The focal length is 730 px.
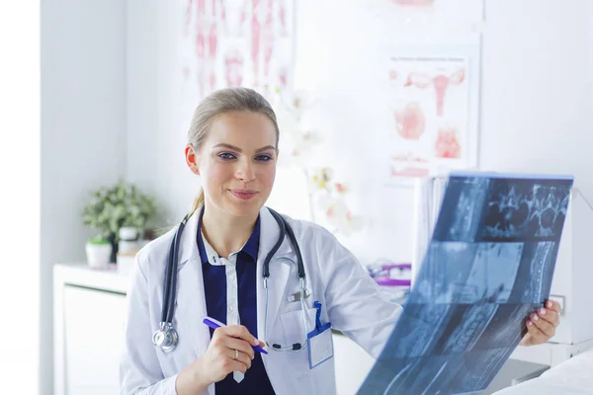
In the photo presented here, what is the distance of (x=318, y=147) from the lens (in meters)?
2.56

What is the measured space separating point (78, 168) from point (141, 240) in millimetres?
392

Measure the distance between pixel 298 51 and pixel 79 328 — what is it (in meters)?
1.32

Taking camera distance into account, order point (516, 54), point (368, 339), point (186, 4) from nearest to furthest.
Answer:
point (368, 339) → point (516, 54) → point (186, 4)

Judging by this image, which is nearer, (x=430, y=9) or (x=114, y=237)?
(x=430, y=9)

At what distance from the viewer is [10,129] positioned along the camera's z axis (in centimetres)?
291

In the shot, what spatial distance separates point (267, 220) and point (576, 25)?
1063 millimetres

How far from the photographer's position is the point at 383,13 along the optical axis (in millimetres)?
2381

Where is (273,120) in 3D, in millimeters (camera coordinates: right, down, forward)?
(-48, -158, 1518)

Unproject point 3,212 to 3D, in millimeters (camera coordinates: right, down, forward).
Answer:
(-1171, 61, 2938)

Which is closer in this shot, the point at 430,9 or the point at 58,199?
the point at 430,9

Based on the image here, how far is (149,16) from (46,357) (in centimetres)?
145

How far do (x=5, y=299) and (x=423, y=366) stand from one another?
237cm

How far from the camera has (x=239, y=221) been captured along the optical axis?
1540 millimetres

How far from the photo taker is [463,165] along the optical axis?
88.4 inches

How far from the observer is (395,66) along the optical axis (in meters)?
2.36

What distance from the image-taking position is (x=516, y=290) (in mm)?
1020

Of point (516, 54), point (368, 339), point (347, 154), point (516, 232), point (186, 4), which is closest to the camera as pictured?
point (516, 232)

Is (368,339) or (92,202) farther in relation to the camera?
(92,202)

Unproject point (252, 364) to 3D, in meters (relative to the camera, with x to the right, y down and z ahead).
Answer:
(-0.09, 0.33, 1.46)

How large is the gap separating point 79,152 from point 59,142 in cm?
10

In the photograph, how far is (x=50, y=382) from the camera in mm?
2928

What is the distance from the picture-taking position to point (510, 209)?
2.99 ft
